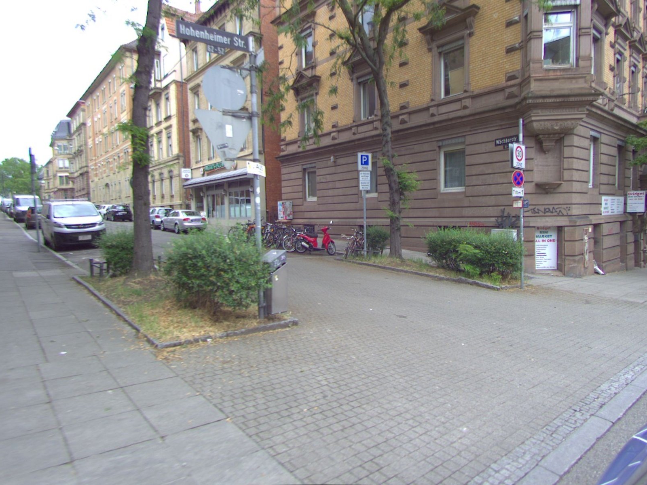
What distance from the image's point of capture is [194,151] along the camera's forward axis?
33738 mm

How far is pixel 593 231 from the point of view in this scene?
14056mm

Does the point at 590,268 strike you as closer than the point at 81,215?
Yes

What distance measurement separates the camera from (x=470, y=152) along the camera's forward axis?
48.6 feet

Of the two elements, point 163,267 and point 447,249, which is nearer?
point 163,267

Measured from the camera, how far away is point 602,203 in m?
15.0

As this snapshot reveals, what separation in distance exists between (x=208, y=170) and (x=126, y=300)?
87.0 ft

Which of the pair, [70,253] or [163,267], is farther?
[70,253]

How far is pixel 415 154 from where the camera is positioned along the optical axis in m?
16.7

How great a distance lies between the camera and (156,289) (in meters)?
7.31

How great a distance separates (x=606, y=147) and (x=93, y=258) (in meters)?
17.4

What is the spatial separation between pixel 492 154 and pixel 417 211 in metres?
3.81

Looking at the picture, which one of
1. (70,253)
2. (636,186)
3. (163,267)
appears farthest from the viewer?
(636,186)

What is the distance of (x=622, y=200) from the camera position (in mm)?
16709

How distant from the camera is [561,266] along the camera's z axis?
13.6 metres

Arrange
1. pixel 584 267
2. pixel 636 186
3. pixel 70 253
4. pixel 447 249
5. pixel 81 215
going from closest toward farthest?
pixel 447 249
pixel 584 267
pixel 70 253
pixel 81 215
pixel 636 186

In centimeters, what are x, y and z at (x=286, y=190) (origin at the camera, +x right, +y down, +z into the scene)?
(-224, -297, 2395)

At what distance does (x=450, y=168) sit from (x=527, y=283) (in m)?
6.88

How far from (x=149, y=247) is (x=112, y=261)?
1.06 meters

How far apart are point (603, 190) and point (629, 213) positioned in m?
3.20

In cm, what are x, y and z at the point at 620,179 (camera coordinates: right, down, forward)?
(1213, -247, 1641)

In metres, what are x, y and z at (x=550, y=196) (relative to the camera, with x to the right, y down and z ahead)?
(7.54, -1.46, 13.34)

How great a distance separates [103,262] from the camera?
325 inches
